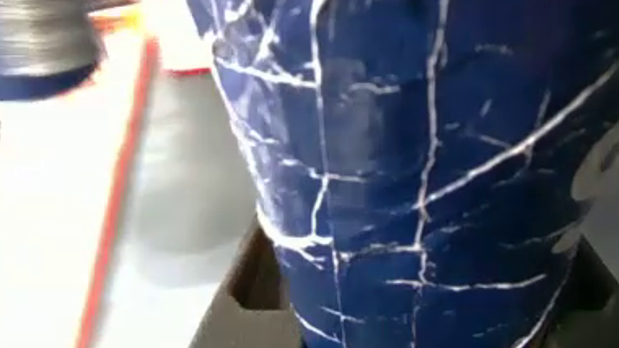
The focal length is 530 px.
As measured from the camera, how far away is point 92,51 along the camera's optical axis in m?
0.214

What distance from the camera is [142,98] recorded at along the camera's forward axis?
384 millimetres

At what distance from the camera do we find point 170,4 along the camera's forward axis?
0.337 meters

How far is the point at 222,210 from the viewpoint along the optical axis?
0.300 m

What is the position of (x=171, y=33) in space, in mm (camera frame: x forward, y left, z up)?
(354, 89, 92)

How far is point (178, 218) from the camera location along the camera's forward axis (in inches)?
11.80

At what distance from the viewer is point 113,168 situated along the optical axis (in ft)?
1.113

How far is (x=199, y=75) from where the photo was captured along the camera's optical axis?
394mm

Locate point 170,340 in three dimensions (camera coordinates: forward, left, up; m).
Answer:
(0.247, 0.062, -0.076)

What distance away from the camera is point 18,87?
0.200m

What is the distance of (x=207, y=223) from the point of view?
11.58 inches
